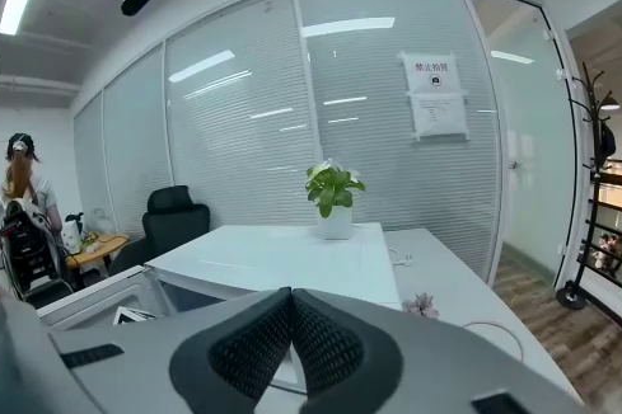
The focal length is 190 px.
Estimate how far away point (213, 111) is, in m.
1.240
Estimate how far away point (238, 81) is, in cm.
116.3
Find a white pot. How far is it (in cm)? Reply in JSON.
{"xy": [333, 227], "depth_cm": 34.2}
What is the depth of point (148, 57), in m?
1.353
